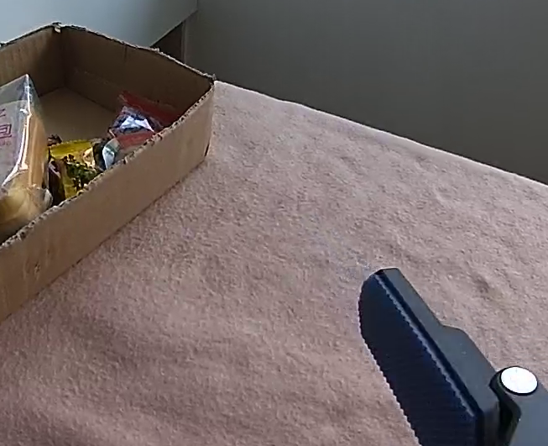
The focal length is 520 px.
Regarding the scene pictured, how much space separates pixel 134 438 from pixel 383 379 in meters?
0.13

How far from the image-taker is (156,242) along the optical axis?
312 millimetres

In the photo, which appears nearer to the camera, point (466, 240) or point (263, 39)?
point (466, 240)

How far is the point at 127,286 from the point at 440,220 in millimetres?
224

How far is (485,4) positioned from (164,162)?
641mm

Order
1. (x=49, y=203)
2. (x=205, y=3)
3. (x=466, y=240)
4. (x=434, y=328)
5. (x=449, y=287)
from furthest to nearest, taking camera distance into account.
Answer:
(x=205, y=3)
(x=466, y=240)
(x=449, y=287)
(x=49, y=203)
(x=434, y=328)

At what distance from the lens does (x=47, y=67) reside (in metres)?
0.38

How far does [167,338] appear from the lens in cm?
26.3

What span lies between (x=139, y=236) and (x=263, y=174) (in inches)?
4.15

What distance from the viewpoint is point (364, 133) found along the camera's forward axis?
43.0 cm

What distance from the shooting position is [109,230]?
300 millimetres

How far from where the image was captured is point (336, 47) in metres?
0.83

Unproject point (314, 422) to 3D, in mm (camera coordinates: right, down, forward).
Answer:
(24, 100, 246)

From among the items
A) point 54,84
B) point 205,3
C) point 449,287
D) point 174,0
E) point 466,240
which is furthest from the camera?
point 205,3

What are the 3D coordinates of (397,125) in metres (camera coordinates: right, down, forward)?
(0.223, -0.163, 0.891)

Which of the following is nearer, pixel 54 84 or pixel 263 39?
pixel 54 84

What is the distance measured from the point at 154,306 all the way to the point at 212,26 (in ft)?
2.38

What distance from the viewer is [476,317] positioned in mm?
309

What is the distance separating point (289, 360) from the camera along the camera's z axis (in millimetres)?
269

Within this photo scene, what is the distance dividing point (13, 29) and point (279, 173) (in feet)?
1.02

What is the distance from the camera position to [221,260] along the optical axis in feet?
1.02

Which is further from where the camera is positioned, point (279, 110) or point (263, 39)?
point (263, 39)

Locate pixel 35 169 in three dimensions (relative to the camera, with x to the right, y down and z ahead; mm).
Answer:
(-130, -27, 261)
